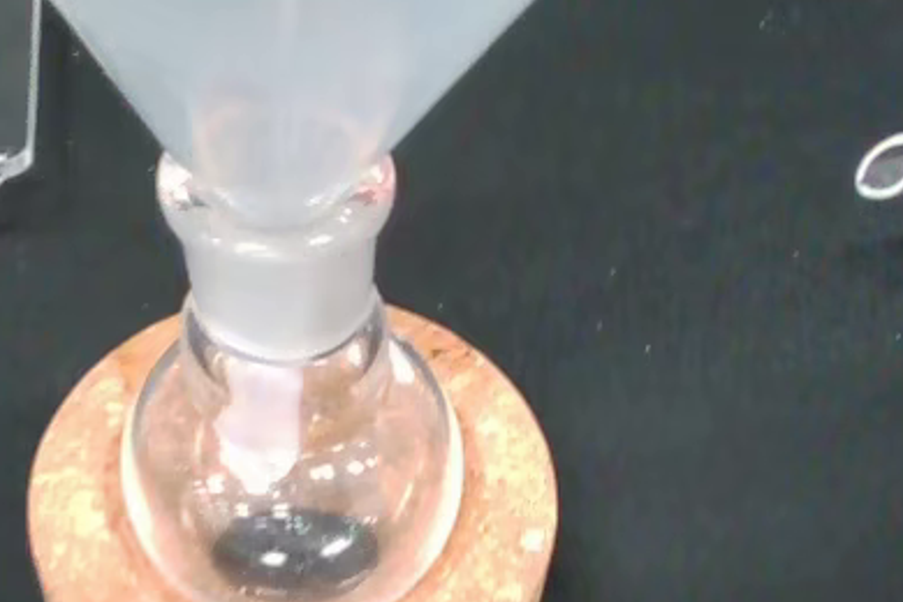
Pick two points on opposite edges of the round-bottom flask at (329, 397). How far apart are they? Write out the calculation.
Physical size ≈ 4.4 cm
Edge pixels: (141, 394), (447, 400)
Size in the image = √((447 − 141)² + (400 − 394)²) = 306 px
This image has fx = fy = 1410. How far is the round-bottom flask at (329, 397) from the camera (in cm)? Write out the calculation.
Distance = focal length × physical size ÷ size in the image = 1410 × 4.4 ÷ 306 = 20.3 cm
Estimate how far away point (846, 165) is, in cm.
29.7
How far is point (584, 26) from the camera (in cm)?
32.3
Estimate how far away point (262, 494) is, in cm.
19.1
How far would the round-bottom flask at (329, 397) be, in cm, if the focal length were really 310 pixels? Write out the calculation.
Distance = focal length × physical size ÷ size in the image = 310 × 4.4 ÷ 306 = 4.5 cm
